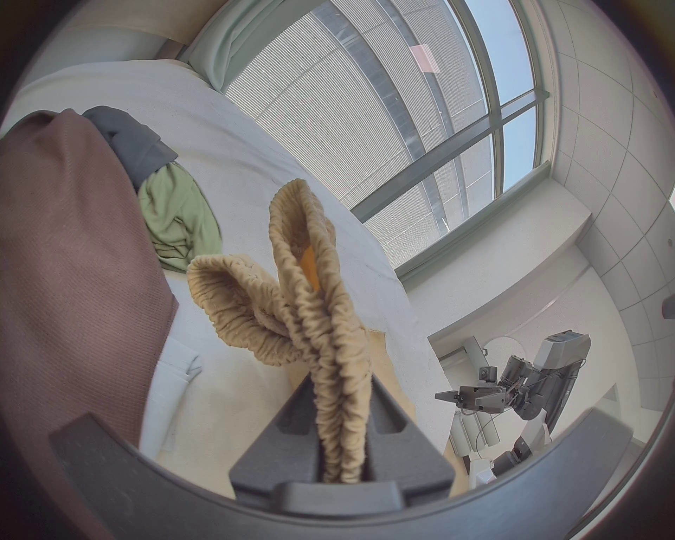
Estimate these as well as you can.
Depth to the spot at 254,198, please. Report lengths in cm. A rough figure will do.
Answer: ~34 cm
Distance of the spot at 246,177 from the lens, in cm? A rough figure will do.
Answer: ~36 cm
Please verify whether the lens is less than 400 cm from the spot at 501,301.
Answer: yep
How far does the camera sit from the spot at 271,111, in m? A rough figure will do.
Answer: ~0.79 m
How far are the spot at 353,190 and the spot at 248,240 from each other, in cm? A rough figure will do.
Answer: ~132 cm
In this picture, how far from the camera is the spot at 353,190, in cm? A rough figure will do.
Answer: ~141 cm
